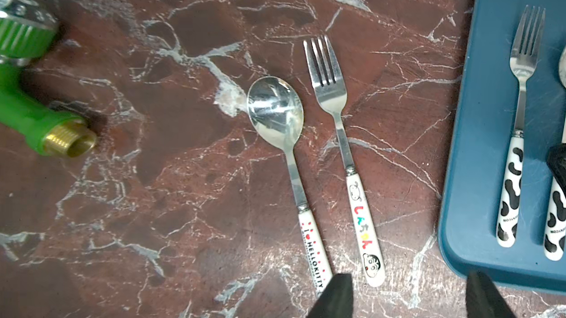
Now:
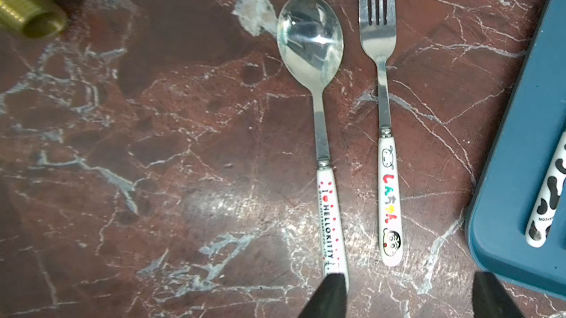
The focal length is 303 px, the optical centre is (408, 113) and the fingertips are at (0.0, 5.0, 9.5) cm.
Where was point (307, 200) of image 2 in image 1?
[296, 241]
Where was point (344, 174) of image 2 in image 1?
[324, 213]
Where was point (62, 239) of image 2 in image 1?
[111, 306]
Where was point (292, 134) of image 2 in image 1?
[275, 188]
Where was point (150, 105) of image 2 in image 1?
[162, 187]
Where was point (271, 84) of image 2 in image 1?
[252, 152]
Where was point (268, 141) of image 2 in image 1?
[256, 197]
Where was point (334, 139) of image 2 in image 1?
[310, 185]
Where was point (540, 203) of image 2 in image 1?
[502, 206]
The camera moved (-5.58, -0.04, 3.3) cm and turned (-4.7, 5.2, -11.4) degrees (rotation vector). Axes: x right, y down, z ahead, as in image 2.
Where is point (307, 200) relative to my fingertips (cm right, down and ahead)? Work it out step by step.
Match in image 1: (296, 241)
Lens distortion: small
Without the rotation = (296, 241) rotated by (4.7, -5.2, 11.4) degrees = (246, 190)
Disparity in x = 246 - 307 = -61 px
Pixels from centre = 246 - 408 = -162 px
Depth = (focal length * move right - pixels from centre * move ahead) / disparity = (303 * (-5.58) - (-162) * 3.3) / (-61) = (-1690.74 - (-534.6)) / (-61) = -1156.14 / (-61) = 19.0 cm
Right of the camera ≈ -6.4 cm
Down from the camera ≈ 5.2 cm
Offset = (right, down, depth) - fingertips = (-6.4, 5.2, 19.0) - (0.0, 5.0, 9.5) = (-6.4, 0.2, 9.5) cm
Between the fingers? no
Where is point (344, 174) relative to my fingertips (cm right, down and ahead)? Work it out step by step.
Match in image 1: (324, 213)
Lens distortion: small
Without the rotation = (324, 213) rotated by (4.7, -5.2, 11.4) degrees = (280, 168)
Disparity in x = 280 - 344 = -64 px
Pixels from centre = 280 - 408 = -128 px
Depth = (focal length * move right - pixels from centre * move ahead) / disparity = (303 * (-5.58) - (-128) * 3.3) / (-64) = (-1690.74 - (-422.4)) / (-64) = -1268.34 / (-64) = 19.8 cm
Right of the camera ≈ -4.2 cm
Down from the camera ≈ 3.8 cm
Offset = (right, down, depth) - fingertips = (-4.2, 3.8, 19.8) - (0.0, 5.0, 9.5) = (-4.2, -1.2, 10.3) cm
Between the fingers? no
